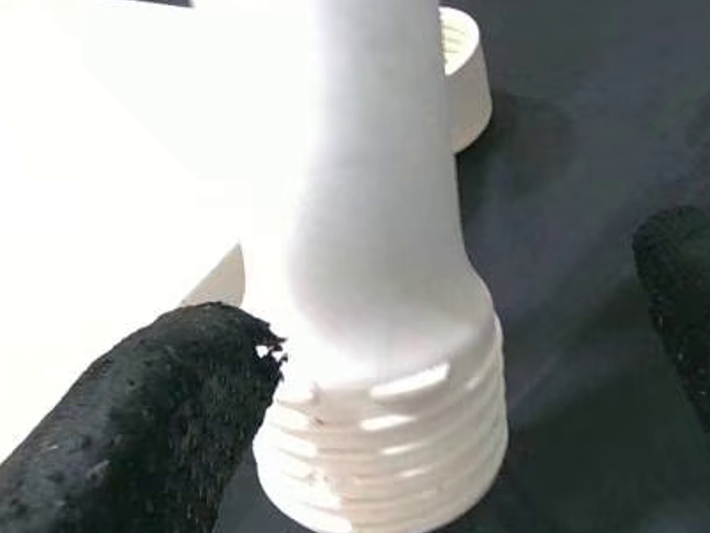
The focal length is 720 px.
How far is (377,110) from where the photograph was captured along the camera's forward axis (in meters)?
0.101

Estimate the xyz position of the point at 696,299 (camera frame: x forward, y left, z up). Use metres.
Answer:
(0.082, -0.040, -0.004)

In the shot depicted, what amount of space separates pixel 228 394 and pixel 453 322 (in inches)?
1.69

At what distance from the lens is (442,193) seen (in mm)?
118

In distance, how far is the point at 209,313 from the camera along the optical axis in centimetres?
9.4

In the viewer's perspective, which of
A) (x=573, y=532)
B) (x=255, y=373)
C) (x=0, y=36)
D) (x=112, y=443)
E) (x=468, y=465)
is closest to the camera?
(x=112, y=443)

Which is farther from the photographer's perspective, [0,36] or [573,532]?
[0,36]

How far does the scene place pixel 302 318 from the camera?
11.2 centimetres

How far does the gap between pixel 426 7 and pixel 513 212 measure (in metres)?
0.149

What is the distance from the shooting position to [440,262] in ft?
0.379

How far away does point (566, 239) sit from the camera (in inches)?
9.12

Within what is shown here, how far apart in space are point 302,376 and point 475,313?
0.100 feet

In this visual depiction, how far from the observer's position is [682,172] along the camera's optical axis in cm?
24.0

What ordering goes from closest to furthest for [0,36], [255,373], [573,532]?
[255,373], [573,532], [0,36]

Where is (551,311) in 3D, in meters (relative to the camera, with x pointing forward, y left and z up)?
(0.212, -0.059, -0.014)

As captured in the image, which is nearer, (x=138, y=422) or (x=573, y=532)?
(x=138, y=422)

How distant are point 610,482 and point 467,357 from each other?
79mm

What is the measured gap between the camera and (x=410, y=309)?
0.114m

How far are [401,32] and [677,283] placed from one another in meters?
0.051

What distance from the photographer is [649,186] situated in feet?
0.784

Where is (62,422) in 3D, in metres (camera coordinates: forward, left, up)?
(0.069, 0.026, -0.014)

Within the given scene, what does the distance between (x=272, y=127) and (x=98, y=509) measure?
0.179 feet
